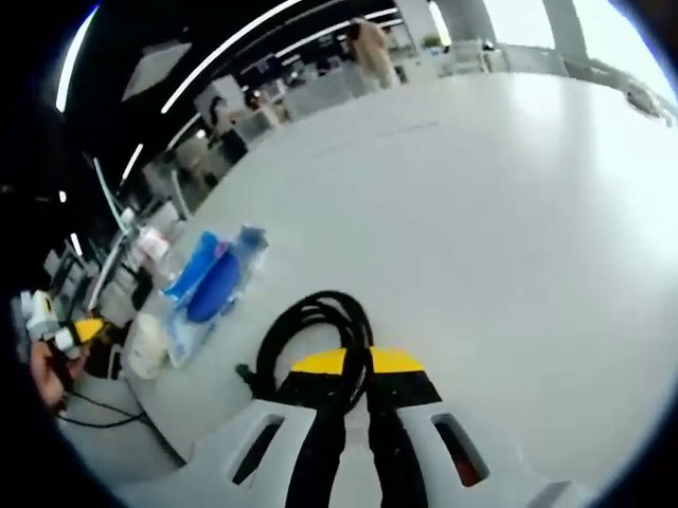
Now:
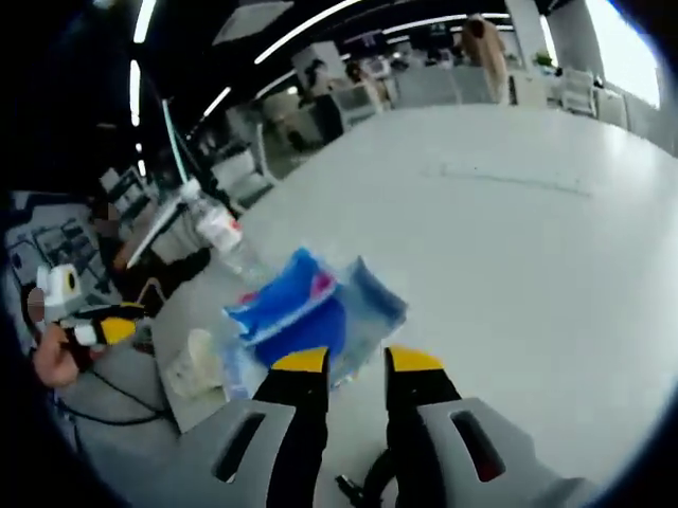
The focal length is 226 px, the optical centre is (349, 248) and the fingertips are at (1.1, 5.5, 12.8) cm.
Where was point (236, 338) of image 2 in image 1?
[172, 308]
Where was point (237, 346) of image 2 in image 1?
[174, 316]
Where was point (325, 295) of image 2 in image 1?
[222, 253]
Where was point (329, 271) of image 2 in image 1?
[225, 240]
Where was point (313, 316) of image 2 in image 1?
[216, 269]
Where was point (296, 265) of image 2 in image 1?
[202, 244]
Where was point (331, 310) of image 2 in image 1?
[226, 261]
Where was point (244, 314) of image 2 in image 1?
[174, 288]
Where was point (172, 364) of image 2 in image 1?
[131, 345]
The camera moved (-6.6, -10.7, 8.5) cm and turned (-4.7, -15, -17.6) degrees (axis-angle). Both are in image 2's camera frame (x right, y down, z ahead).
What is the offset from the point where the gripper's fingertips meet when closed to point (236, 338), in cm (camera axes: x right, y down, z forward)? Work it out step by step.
In image 1: (172, 308)
Lens distortion: too large to triangulate
Estimated depth ≈ 23.1 cm
Right of the camera ≈ -13.5 cm
Down from the camera ≈ 10.7 cm
Offset = (right, down, depth) - fingertips = (-13.5, 10.7, 23.1) - (1.1, 5.5, 12.8) = (-14.6, 5.2, 10.3) cm
Would closing now pinch that exact spot? no
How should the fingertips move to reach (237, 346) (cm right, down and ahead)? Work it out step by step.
In image 1: (174, 316)
Lens distortion: too large to triangulate
Estimated depth ≈ 22.2 cm
Right of the camera ≈ -13.0 cm
Down from the camera ≈ 11.4 cm
Offset = (right, down, depth) - fingertips = (-13.0, 11.4, 22.2) - (1.1, 5.5, 12.8) = (-14.1, 5.9, 9.4) cm
Would closing now pinch that exact spot? no
